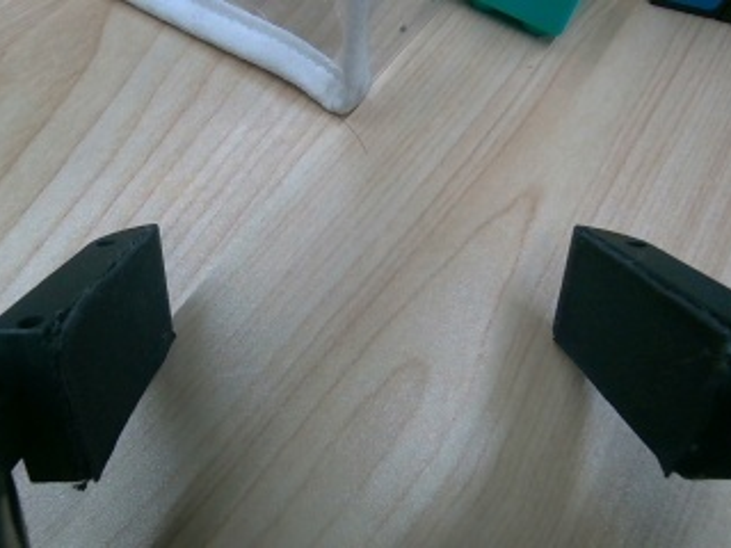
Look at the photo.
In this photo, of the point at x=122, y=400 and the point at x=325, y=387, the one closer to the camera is the point at x=122, y=400.
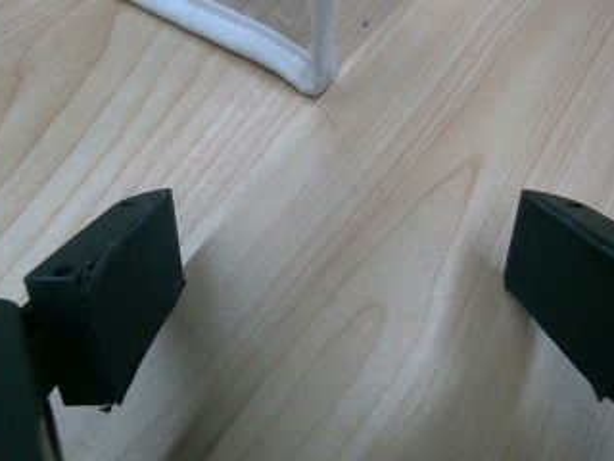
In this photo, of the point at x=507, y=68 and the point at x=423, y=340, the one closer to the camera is the point at x=423, y=340.
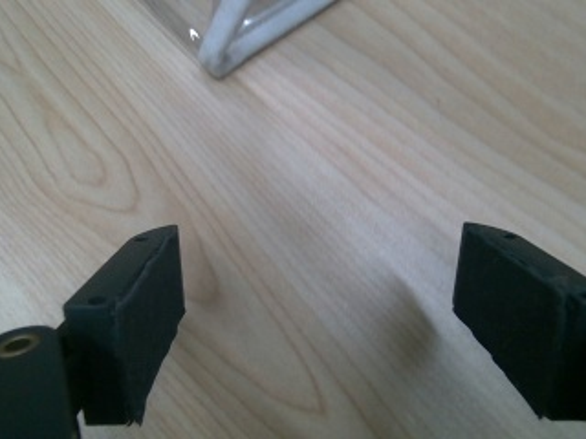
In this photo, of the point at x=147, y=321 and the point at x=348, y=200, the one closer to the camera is the point at x=147, y=321.
